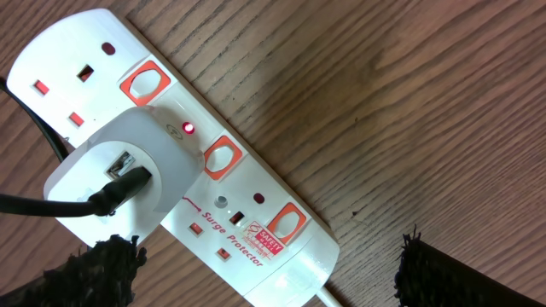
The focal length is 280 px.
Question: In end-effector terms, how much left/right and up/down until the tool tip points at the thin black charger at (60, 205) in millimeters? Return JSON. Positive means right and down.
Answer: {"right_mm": -62, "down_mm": -23}

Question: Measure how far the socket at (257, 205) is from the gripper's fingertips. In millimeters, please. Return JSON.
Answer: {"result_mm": 63}

